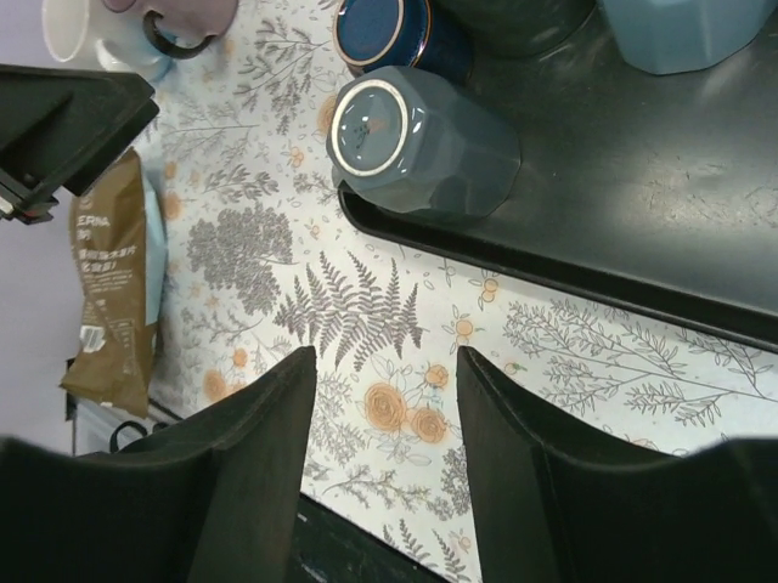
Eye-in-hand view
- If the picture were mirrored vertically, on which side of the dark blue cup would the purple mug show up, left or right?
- left
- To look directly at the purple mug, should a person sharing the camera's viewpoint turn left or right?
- left
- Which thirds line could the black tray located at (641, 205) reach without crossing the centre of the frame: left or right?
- right
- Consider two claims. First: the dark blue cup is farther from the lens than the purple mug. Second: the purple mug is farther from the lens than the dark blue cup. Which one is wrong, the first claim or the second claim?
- the first claim
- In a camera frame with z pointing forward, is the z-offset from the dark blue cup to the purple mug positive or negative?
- positive
